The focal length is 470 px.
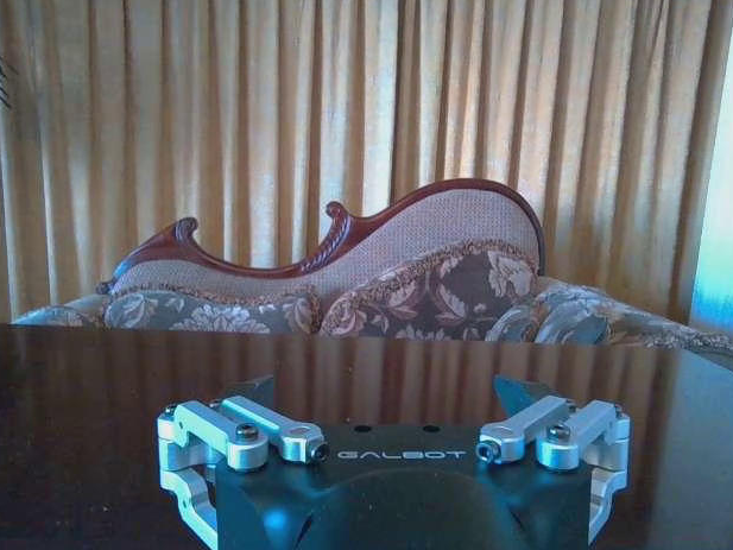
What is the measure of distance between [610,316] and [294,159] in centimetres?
158.5

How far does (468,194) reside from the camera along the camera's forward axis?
5.739 feet

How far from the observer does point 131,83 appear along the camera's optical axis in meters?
2.18

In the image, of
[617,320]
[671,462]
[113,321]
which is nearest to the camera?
[671,462]

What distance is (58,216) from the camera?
2254 mm

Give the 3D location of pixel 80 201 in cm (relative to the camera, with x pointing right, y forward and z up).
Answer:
(-141.1, 226.5, 36.4)

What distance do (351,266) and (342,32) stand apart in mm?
1173

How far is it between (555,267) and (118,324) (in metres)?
1.99

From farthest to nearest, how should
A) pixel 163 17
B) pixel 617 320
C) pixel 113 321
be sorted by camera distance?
pixel 163 17 > pixel 113 321 > pixel 617 320

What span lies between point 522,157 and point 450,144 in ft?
1.19

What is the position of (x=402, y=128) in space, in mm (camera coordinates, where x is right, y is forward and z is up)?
(172, 2243, 705)

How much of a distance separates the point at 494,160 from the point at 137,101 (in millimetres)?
1750

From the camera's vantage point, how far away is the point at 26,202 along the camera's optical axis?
7.358 feet

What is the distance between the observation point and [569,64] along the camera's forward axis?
224.2cm

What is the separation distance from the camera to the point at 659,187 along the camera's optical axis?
233.0cm

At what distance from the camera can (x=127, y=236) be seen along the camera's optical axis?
2.31m

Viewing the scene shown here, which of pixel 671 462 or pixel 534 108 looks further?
pixel 534 108

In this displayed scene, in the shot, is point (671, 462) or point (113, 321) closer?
point (671, 462)

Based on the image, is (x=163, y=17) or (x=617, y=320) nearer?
(x=617, y=320)

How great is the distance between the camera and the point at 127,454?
0.32 metres

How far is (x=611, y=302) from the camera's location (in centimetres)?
130.8

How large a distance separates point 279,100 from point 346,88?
0.32 meters

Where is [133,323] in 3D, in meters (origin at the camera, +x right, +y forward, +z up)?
(-0.746, 1.477, -0.156)
